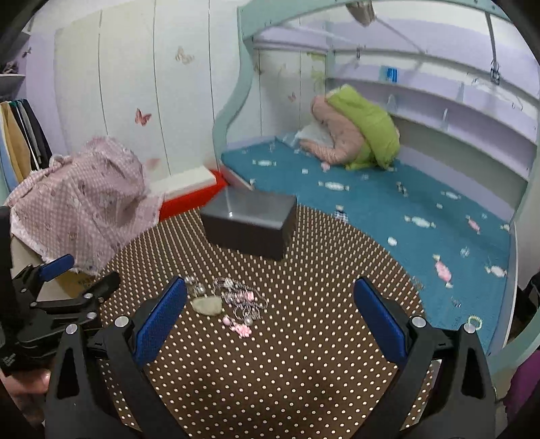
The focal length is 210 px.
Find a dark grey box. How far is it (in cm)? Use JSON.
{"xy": [255, 223], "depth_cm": 29.9}
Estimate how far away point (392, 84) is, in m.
1.06
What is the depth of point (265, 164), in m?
1.34
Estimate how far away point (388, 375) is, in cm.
16.2
